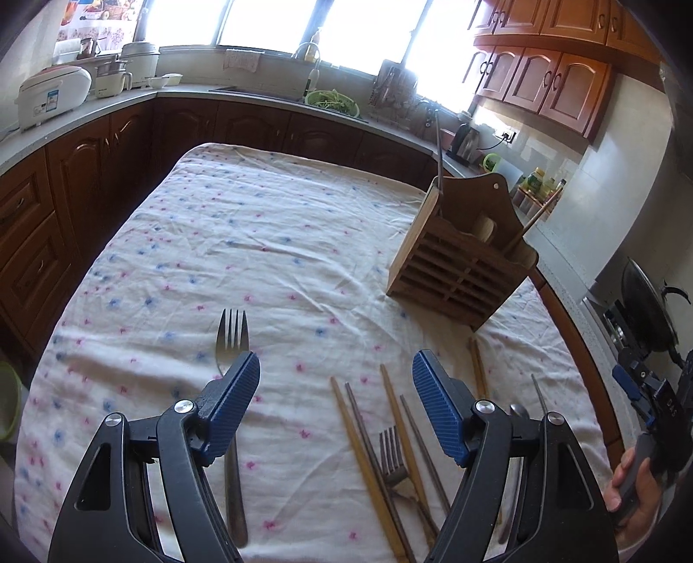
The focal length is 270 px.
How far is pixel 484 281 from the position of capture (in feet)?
0.889

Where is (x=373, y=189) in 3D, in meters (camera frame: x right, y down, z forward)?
(0.081, -0.196, 0.522)

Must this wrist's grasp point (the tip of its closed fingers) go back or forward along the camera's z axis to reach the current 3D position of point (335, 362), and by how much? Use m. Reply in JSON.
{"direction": "forward", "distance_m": 0.095}

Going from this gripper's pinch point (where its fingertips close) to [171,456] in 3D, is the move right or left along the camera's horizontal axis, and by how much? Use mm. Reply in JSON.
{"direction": "left", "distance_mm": 43}

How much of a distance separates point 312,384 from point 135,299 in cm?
17.8

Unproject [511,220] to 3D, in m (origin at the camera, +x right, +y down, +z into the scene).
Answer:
(0.220, -0.079, 0.271)

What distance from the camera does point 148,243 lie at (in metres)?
0.247

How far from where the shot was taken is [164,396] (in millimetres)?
154

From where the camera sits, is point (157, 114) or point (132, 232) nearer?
point (132, 232)

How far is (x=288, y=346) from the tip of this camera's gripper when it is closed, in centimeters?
10.2

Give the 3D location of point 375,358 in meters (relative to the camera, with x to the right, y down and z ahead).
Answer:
(0.039, 0.069, 0.243)

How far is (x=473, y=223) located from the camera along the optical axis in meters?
0.284

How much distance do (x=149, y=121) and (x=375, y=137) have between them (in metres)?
1.083

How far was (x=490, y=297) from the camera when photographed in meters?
0.282

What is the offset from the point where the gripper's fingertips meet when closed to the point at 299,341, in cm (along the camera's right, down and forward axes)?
(-3.0, 1.5, 10.0)

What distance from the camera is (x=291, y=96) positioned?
1.308m

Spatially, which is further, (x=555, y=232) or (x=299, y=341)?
(x=555, y=232)

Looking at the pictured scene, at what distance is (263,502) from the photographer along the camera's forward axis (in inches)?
4.96

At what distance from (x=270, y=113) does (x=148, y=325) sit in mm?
1115

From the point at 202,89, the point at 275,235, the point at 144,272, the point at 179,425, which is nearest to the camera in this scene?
the point at 179,425

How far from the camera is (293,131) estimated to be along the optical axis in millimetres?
1045

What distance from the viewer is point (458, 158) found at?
3.981ft

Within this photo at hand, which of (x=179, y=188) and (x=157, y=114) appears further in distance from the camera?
(x=157, y=114)

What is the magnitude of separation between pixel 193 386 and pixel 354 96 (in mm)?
1698

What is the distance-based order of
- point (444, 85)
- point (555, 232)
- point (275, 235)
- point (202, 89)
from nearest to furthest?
1. point (275, 235)
2. point (555, 232)
3. point (202, 89)
4. point (444, 85)

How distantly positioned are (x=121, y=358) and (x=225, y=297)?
0.114 meters

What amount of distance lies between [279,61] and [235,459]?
1.776m
